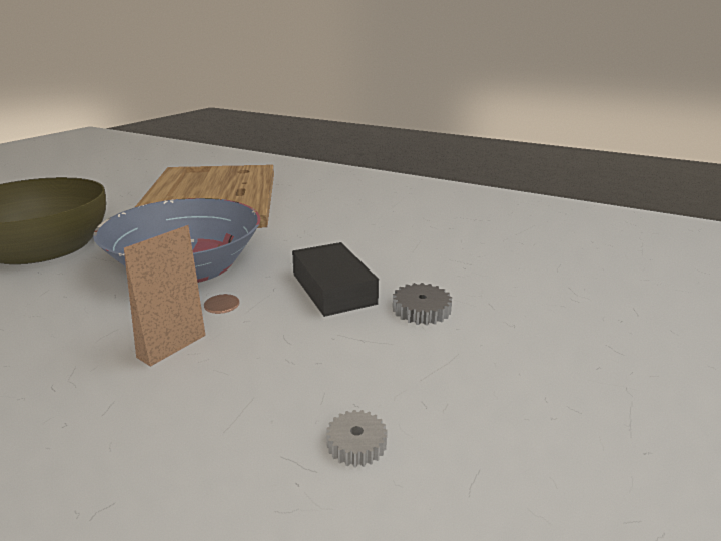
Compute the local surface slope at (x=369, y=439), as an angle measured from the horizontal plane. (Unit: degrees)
0
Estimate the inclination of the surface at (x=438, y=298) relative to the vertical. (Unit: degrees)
90
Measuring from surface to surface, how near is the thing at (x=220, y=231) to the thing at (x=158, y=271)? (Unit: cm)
4.5
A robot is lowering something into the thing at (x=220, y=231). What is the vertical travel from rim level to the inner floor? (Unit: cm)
3.4
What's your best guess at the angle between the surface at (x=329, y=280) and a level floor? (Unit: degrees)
0
